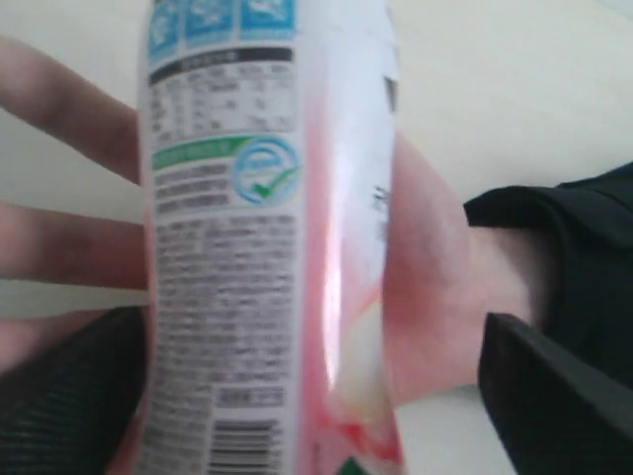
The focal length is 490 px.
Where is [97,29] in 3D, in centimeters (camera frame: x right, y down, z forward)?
(-10.1, -8.6, 22.8)

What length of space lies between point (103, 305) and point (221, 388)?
0.120 m

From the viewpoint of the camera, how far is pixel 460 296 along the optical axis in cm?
14.8

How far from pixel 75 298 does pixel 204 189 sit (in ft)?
0.402

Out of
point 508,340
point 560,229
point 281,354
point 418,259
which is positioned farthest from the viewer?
point 560,229

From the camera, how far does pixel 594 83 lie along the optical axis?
0.417 m

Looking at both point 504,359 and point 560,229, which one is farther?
point 560,229

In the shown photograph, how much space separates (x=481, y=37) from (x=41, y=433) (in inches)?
14.88

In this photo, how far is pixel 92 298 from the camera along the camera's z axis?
0.181 meters

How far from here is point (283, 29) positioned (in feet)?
0.268

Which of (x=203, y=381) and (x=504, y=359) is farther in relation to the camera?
(x=504, y=359)

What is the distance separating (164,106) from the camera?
86mm

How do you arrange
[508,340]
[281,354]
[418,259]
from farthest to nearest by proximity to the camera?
[418,259] > [508,340] > [281,354]

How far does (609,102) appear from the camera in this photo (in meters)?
0.416

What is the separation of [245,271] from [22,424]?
0.039 meters

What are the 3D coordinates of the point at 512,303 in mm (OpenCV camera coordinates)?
(64, 28, 158)

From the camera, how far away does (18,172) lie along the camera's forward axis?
187mm

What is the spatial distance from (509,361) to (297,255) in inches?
2.23

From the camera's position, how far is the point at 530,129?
34.8 centimetres

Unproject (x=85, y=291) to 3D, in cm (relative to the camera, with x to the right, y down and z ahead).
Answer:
(-8.4, 2.8, 18.0)

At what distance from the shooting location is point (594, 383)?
0.085 meters

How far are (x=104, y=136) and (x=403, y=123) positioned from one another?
200 millimetres

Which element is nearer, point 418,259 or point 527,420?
point 527,420
